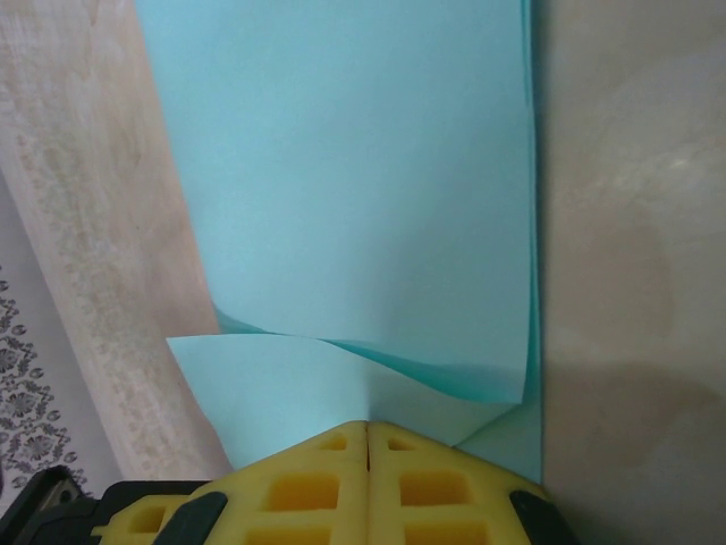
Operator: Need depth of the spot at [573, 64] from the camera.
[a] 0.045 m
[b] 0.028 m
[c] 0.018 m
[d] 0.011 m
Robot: a
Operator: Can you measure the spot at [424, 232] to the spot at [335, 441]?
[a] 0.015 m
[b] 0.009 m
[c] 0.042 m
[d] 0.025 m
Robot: c
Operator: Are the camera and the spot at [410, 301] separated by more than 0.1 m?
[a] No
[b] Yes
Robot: a
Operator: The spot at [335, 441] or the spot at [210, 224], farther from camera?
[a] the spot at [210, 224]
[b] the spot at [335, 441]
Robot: a
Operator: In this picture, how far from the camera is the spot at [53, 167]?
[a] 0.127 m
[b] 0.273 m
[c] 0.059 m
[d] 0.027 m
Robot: b
